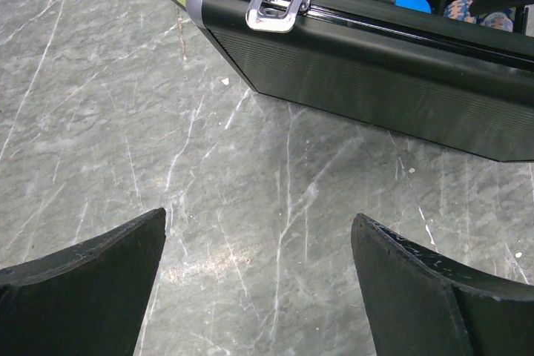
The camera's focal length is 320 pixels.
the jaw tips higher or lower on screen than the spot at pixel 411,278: higher
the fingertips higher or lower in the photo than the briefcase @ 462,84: lower
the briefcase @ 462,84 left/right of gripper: right
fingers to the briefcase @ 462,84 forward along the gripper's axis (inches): 2.6
